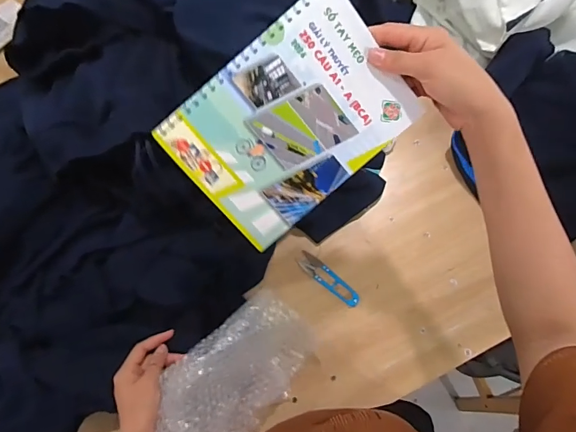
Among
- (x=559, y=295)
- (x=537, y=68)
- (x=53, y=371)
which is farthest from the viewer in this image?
(x=537, y=68)

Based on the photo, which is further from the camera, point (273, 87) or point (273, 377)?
point (273, 377)

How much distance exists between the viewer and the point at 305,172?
15.28 inches

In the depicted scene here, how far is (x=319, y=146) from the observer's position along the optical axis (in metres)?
0.383

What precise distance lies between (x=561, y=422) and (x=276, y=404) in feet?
1.364

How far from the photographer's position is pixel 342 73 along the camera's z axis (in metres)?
0.370

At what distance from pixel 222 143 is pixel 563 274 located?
319 mm

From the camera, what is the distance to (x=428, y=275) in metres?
0.638

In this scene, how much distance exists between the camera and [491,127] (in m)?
0.337

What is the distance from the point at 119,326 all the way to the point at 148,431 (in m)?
0.137

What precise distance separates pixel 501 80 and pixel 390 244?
322mm

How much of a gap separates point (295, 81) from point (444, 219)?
398 mm

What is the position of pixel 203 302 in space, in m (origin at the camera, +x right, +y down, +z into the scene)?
(-0.122, 0.126, 0.607)

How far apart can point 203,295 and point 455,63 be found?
0.448 m

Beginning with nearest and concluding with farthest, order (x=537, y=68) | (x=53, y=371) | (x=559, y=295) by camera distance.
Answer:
1. (x=559, y=295)
2. (x=53, y=371)
3. (x=537, y=68)

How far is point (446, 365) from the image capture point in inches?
23.53

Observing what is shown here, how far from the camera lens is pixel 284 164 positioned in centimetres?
38.6

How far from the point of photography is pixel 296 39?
1.178ft

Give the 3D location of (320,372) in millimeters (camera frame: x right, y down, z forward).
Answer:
(51, 240, 617)

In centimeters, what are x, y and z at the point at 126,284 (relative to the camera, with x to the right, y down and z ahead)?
(-21.2, 9.1, 56.4)

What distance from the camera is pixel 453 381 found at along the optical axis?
1.295m

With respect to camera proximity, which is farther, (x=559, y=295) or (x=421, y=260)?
(x=421, y=260)

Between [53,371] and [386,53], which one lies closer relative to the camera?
[386,53]
